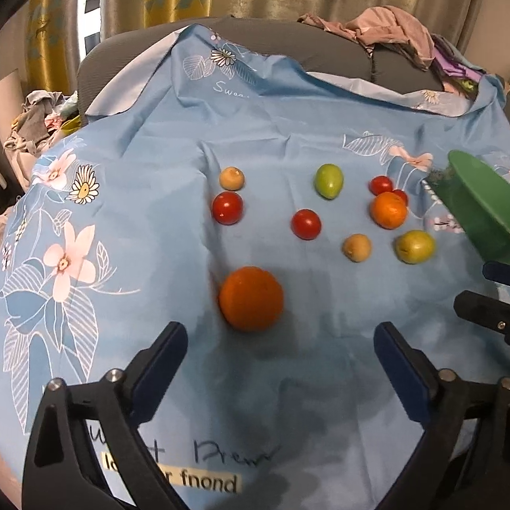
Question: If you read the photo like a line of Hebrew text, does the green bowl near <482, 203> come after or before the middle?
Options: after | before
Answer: before

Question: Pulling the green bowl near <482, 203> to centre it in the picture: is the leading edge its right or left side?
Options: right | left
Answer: left

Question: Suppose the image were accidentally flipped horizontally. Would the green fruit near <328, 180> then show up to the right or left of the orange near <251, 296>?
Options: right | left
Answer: left

